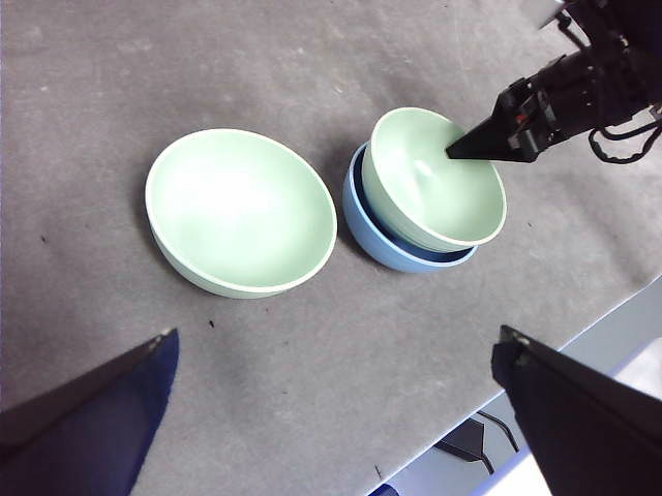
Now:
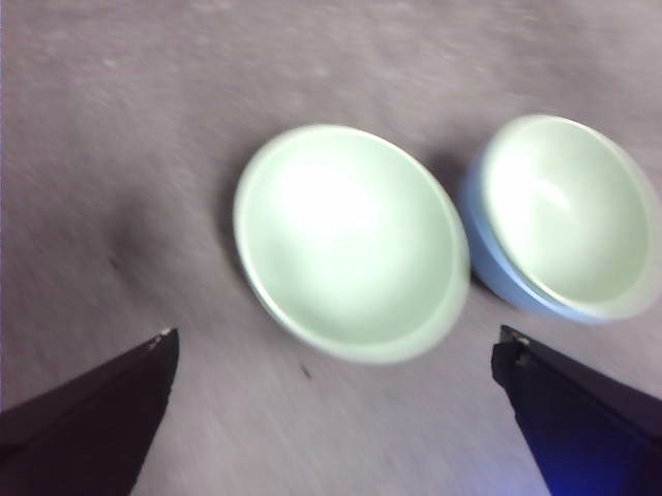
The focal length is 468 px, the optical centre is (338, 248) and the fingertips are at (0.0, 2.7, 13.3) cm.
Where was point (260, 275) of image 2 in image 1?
[172, 242]
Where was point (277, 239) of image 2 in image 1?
[184, 217]
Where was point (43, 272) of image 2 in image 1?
out of view
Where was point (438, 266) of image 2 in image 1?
[321, 233]
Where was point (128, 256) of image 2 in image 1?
[57, 235]
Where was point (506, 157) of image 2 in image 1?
[382, 145]
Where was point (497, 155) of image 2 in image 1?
[374, 144]
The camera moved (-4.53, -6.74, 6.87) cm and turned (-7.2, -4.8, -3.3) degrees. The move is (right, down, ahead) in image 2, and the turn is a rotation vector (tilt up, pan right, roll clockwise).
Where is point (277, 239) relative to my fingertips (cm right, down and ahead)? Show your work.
In image 1: (184, 217)
Lens distortion: small
Without the rotation = (184, 217) rotated by (7.2, 4.8, 3.3) degrees = (228, 151)
Disparity in y = 151 - 239 = -88 px
Pixels from centre = 151 - 248 = -97 px
Depth = (focal length * move down - pixels from centre * move ahead) / disparity = (468 * (-6.74) - (-97) * 6.87) / (-88) = (-3154.32 - (-666.39)) / (-88) = -2487.93 / (-88) = 28.3 cm
Right of the camera = (x - centre x) * depth / focal length = (277 - 338) * 28.3 / 468 = -3.7 cm
Down from the camera = (y - centre y) * depth / focal length = (239 - 248) * 28.3 / 468 = -0.5 cm
Offset = (right, down, depth) - fingertips = (-3.7, -0.5, 28.3) - (0.0, 2.7, 13.3) = (-3.7, -3.2, 15.0) cm
If I closed now, would that point be between the fingertips? no
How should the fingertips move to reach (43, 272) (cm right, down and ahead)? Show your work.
In image 1: out of view, so can't triangulate
Depth by eye ~ 25.1 cm
Right of the camera = (x - centre x) * depth / focal length = (43 - 338) * 25.1 / 468 = -15.8 cm
Down from the camera = (y - centre y) * depth / focal length = (272 - 248) * 25.1 / 468 = 1.3 cm
Offset = (right, down, depth) - fingertips = (-15.8, 1.3, 25.1) - (0.0, 2.7, 13.3) = (-15.8, -1.4, 11.8) cm
If I closed now, would that point be between the fingertips? no
